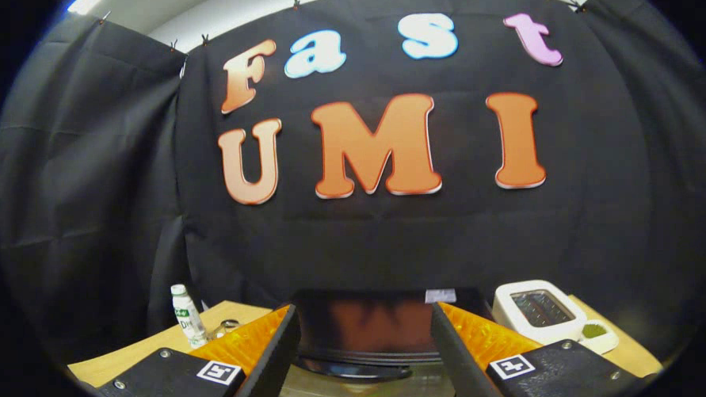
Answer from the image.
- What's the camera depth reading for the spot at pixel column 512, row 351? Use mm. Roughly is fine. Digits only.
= 74
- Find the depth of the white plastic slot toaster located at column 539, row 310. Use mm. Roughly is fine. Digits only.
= 277
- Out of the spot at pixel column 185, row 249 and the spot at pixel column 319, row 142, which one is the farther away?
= spot at pixel column 185, row 249
